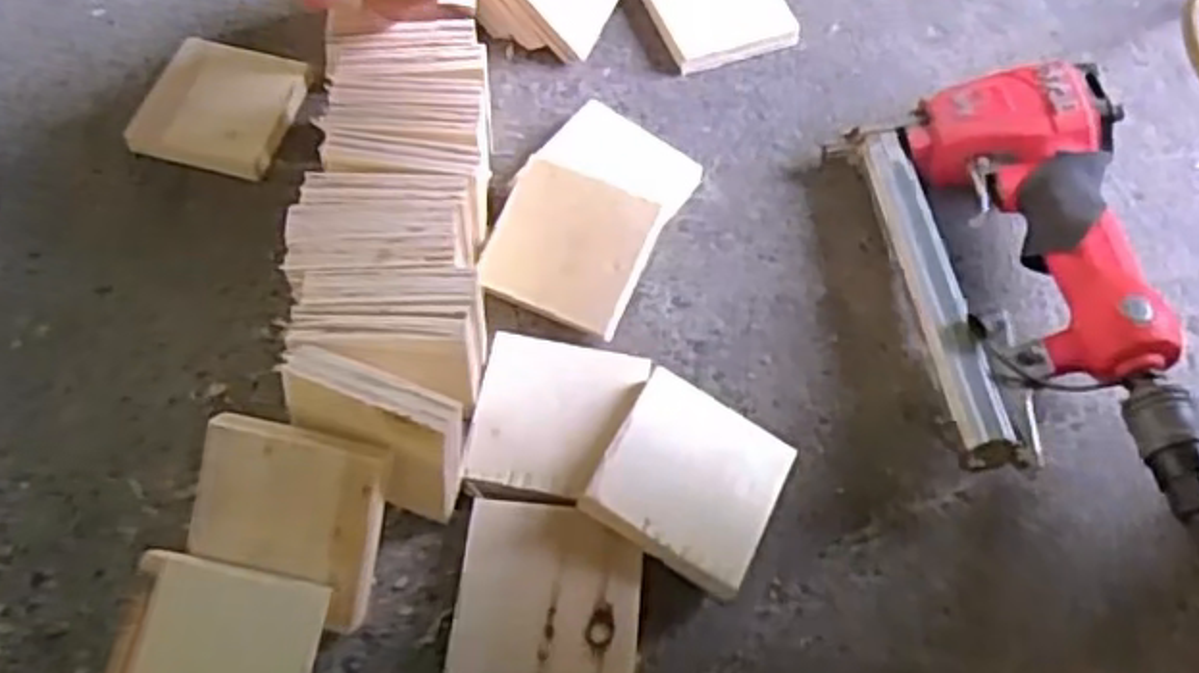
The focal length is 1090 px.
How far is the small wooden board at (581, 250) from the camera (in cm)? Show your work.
Opposite edges: (496, 221), (638, 281)
True size ~ 7.5 cm
Apparent size = sqrt((638 - 496)**2 + (281 - 221)**2) = 154 px
Depth = focal length * true size / apparent size = 1090 * 7.5 / 154 = 53.1 cm
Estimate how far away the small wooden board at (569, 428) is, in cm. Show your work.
Opposite edges: (489, 351), (646, 382)
True size ~ 7.2 cm
Apparent size = sqrt((646 - 489)**2 + (382 - 351)**2) = 160 px
Depth = focal length * true size / apparent size = 1090 * 7.2 / 160 = 49.0 cm
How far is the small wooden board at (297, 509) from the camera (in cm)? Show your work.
Opposite edges: (193, 503), (378, 542)
True size ~ 7.6 cm
Apparent size = sqrt((378 - 193)**2 + (542 - 503)**2) = 189 px
Depth = focal length * true size / apparent size = 1090 * 7.6 / 189 = 43.8 cm
